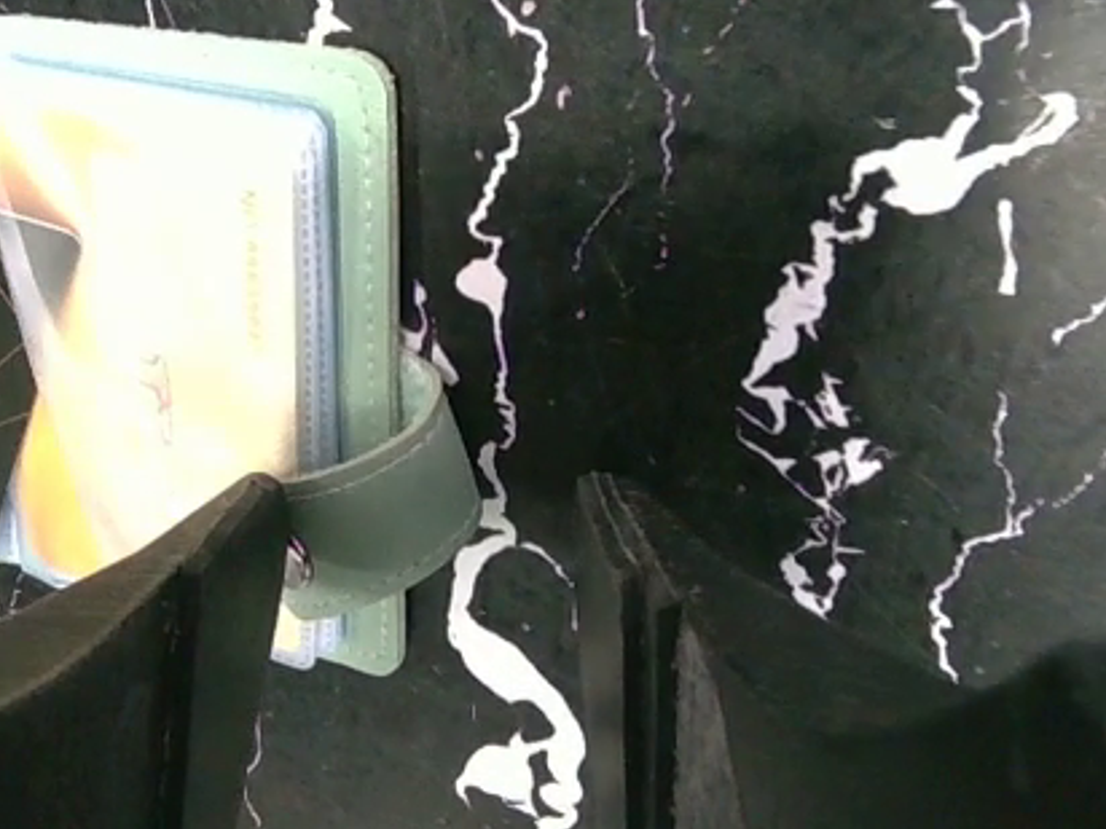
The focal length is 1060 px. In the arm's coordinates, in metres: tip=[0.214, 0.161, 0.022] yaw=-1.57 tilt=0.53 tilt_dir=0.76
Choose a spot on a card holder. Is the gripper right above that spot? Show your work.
Card holder: at (385, 494)
Going straight down, the gripper lands at: (427, 491)
Offset right in the picture ≈ -0.005 m
Offset up in the picture ≈ 0.001 m
Picture right, in the arm's axes = (cos(yaw), sin(yaw)) = (cos(-1.57), sin(-1.57)) = (0.001, -1.000)
Picture up, in the arm's axes = (-sin(yaw), cos(yaw)) = (1.000, 0.001)
Move = offset right × picture right + offset up × picture up = -0.005 × (0.001, -1.000) + 0.001 × (1.000, 0.001) = (0.001, 0.005) m
New position = tip + move = (0.214, 0.161) + (0.001, 0.005) = (0.215, 0.166) m
Length of the move = √(0.001² + 0.005²) = 0.005 m
Lined up (within 0.02 m)? 0.005 < 0.02, so yes
